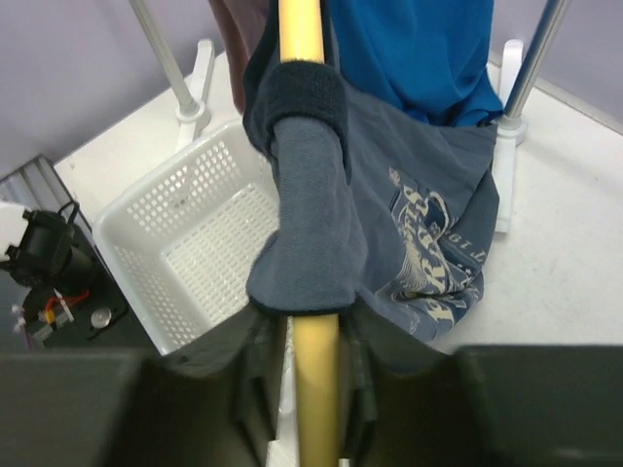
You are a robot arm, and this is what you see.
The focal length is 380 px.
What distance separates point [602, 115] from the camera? Approx. 594 millimeters.
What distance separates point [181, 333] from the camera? Approx. 454 millimeters.
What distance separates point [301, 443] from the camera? Approx. 98 millimeters.
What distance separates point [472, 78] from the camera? Approx. 501 millimeters.
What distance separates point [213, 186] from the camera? Approx. 573 millimeters.
